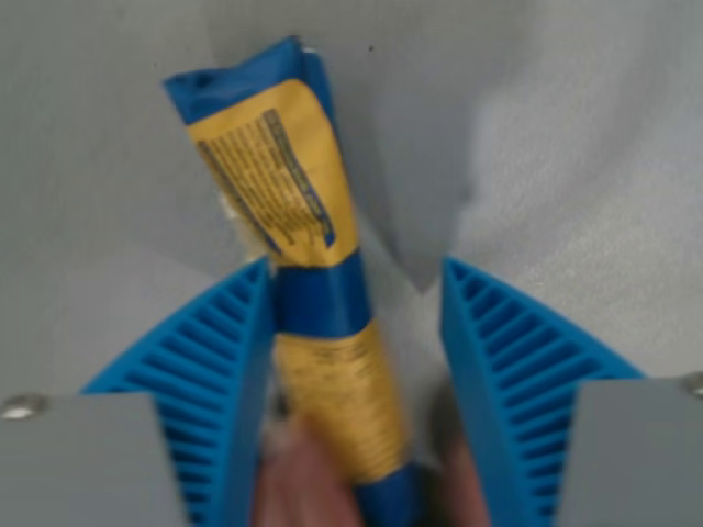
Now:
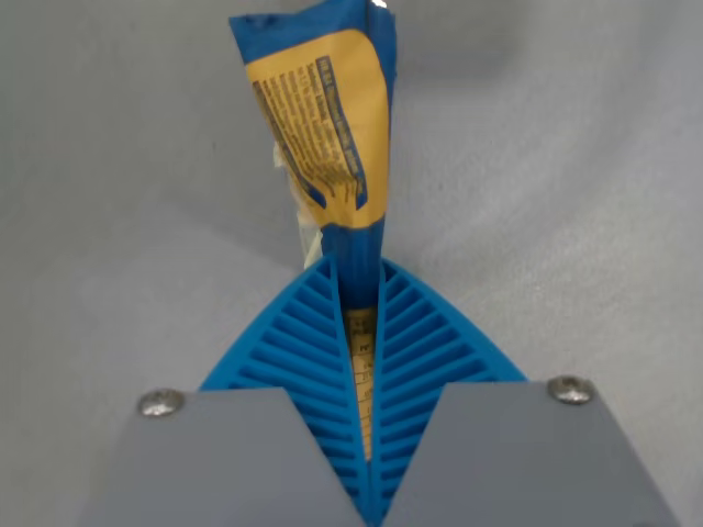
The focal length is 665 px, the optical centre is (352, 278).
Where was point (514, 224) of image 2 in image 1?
[517, 218]
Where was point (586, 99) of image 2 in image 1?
[591, 88]
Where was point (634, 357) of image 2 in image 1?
[640, 354]
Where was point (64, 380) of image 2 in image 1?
[54, 379]
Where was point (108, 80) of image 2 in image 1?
[95, 70]
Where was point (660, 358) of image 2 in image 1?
[667, 355]
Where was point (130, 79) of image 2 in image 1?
[117, 69]
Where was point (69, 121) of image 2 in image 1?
[55, 113]
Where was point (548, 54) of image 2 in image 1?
[552, 41]
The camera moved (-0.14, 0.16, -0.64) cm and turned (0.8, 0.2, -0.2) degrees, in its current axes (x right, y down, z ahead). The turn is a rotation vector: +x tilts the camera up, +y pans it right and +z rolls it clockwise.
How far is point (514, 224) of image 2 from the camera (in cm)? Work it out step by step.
Same point in image 1: (517, 218)
Lens distortion: small
Corrected for the turn = (517, 218) rotated by (-0.8, -0.2, 0.2) degrees = (515, 228)
Parallax in y = 228 - 224 = 4 px, too small to triangulate
Depth by eye ~ 21.1 cm
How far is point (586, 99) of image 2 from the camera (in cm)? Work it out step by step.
Same point in image 1: (591, 88)
Lens distortion: small
Corrected for the turn = (591, 88) rotated by (-0.8, -0.2, 0.2) degrees = (588, 99)
Parallax in x = 588 - 586 = 2 px, too small to triangulate
Depth by eye ~ 19.6 cm
